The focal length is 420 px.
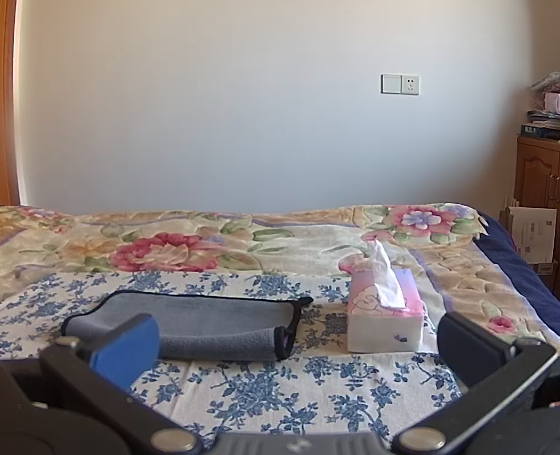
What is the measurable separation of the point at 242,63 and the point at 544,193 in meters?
1.402

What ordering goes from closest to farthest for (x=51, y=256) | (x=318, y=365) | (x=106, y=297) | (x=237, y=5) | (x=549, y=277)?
(x=318, y=365) < (x=106, y=297) < (x=51, y=256) < (x=549, y=277) < (x=237, y=5)

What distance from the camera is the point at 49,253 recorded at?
0.904 meters

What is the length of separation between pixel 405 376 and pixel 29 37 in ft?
7.488

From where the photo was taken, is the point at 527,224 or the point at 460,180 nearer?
the point at 527,224

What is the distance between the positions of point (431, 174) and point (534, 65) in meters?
0.748

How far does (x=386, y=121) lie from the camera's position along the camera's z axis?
1.763 meters

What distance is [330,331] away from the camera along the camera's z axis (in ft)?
1.788

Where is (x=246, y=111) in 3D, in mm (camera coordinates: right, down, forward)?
(-150, -506, 1804)

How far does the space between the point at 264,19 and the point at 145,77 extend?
0.601 meters

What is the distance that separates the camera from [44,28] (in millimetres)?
1749

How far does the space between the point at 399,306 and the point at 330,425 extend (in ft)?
0.558

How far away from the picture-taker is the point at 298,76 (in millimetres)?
1745

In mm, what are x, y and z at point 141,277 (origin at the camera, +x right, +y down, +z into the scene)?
(-249, 91, 729)

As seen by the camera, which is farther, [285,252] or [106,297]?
[285,252]

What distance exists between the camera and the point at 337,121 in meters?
1.783

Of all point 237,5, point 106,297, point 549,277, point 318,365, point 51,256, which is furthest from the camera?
point 237,5

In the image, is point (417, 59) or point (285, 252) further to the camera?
point (417, 59)

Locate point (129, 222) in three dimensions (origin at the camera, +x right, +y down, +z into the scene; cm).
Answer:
(-41.6, -1.3, 112.3)

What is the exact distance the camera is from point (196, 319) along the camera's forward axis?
56.2cm

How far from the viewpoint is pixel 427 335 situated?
49.7 cm

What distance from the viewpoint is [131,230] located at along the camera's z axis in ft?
3.489

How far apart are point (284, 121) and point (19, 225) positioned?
3.874ft
